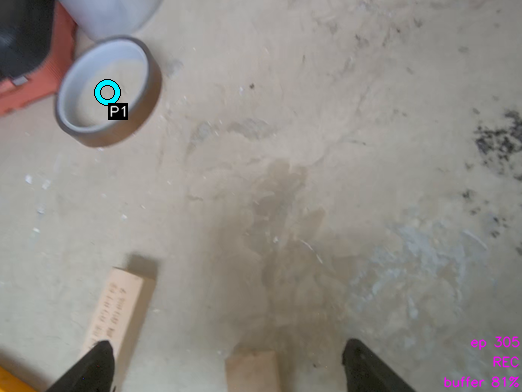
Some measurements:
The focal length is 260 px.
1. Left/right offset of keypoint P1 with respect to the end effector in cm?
Left 10.1 centimetres.
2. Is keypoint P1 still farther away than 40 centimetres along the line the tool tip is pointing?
No.
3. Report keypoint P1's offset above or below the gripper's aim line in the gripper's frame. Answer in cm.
Up 7.4 centimetres.
